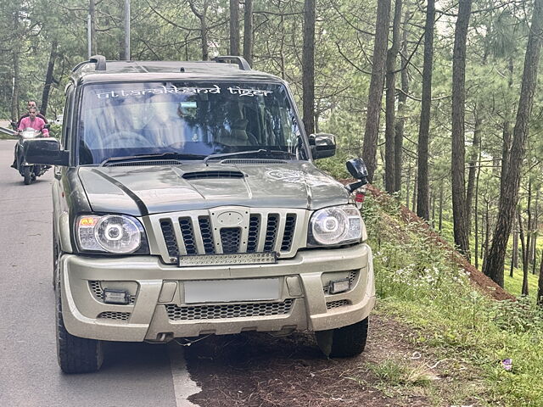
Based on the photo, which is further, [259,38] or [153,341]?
[259,38]

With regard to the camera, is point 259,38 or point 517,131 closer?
point 517,131

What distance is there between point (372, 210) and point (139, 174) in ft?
27.0

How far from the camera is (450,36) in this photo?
2808cm

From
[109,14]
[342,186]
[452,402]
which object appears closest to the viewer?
[452,402]

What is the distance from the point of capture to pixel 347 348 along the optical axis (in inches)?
221

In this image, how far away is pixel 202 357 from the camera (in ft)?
19.0

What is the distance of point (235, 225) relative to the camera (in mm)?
4898

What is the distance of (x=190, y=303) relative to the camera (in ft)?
15.9

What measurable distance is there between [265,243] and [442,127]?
3385 centimetres

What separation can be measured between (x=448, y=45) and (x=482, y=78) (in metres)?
3.51

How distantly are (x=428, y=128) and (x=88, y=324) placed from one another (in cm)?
1928

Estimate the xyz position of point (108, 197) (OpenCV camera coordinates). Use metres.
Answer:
(-1.09, -0.04, 5.04)

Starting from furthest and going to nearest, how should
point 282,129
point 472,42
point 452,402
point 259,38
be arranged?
point 259,38 → point 472,42 → point 282,129 → point 452,402

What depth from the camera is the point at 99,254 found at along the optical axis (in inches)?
193

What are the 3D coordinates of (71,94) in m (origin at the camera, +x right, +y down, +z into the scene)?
(-1.86, -1.02, 7.01)

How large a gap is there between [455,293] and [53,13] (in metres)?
36.4

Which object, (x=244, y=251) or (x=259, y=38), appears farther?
(x=259, y=38)

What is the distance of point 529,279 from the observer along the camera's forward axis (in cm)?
5403

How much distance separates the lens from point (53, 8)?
40.8 m

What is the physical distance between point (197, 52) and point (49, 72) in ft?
42.7

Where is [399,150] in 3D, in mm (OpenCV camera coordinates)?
(5561, -2309, 32781)

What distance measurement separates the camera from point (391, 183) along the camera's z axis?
2820cm
